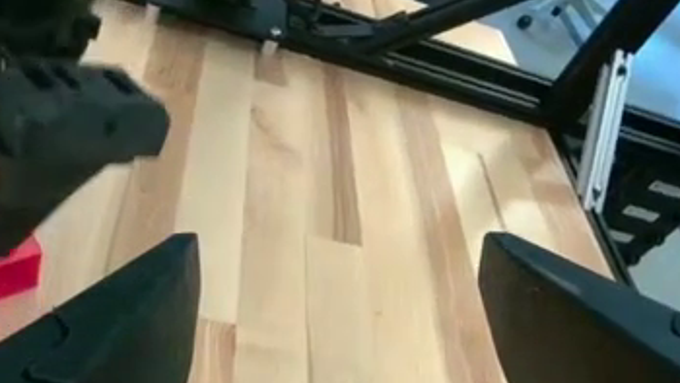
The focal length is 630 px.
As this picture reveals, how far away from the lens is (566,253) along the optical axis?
540 millimetres

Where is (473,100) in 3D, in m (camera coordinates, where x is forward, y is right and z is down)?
(0.639, 0.132, -0.092)

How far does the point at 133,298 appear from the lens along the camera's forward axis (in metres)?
0.078

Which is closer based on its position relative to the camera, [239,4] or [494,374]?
[494,374]

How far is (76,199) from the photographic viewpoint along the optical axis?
14.76 inches

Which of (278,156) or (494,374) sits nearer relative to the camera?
(494,374)

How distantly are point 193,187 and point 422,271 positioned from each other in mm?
172

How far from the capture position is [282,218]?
437 millimetres

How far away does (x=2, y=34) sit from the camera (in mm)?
224

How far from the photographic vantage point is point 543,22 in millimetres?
3126

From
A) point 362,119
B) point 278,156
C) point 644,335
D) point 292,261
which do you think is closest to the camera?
point 644,335

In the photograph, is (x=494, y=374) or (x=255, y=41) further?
(x=255, y=41)

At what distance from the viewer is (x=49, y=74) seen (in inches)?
7.74

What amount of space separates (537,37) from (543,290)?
3.090 m

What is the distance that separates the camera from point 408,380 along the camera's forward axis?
391mm

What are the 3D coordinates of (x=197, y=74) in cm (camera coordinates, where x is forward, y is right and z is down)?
(50.2, -11.7, -9.5)

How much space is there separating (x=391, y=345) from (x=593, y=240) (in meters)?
0.258

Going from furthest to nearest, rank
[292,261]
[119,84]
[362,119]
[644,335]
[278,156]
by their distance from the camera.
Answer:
[362,119] → [278,156] → [292,261] → [119,84] → [644,335]

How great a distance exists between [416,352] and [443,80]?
0.308 metres

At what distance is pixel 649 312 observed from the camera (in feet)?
0.261

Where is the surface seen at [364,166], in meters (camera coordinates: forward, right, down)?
(0.511, 0.018, -0.021)

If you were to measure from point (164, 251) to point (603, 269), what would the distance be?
516mm

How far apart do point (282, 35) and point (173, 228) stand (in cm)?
23.9
